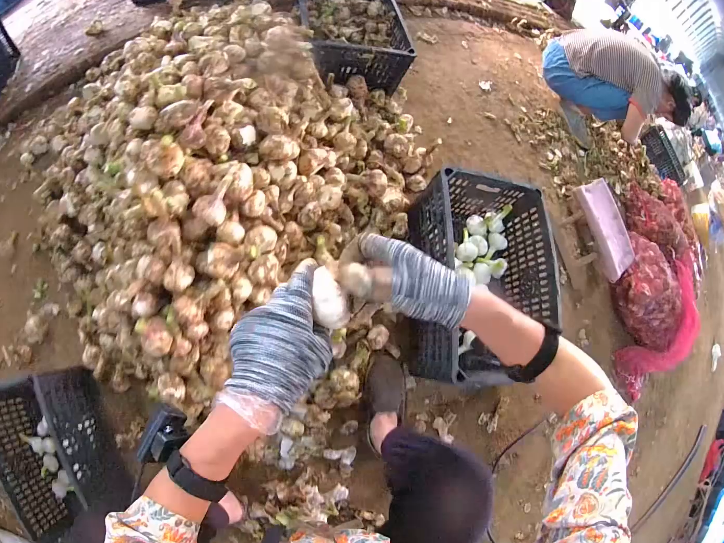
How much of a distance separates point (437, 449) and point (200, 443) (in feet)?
1.021

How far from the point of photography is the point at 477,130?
1010 millimetres

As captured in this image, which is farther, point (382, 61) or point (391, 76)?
point (391, 76)

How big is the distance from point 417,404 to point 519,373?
0.503m

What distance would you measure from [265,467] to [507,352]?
625 millimetres

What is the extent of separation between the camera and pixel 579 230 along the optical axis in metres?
1.001

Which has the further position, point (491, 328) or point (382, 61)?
point (382, 61)

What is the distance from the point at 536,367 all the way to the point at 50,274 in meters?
1.065

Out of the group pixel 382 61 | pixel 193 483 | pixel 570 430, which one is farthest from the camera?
pixel 382 61

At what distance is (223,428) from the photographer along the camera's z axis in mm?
234

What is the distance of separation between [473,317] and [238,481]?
666 millimetres

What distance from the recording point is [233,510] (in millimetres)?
522

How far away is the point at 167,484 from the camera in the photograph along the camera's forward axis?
21.1 cm

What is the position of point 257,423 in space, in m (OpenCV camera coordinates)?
(-0.080, 0.123, 0.227)

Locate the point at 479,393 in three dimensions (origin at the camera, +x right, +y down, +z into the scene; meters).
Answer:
(0.327, 0.320, 0.776)

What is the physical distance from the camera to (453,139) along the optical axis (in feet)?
3.187

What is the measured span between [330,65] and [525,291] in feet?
2.480

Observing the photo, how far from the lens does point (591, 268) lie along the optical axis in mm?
951

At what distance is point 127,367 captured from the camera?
22.10 inches

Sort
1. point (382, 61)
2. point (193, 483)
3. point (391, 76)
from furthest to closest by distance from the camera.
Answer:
point (391, 76) → point (382, 61) → point (193, 483)

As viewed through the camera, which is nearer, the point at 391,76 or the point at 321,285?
the point at 321,285

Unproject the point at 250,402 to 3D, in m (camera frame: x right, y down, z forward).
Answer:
(-0.085, 0.104, 0.229)

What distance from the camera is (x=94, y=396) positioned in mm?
506
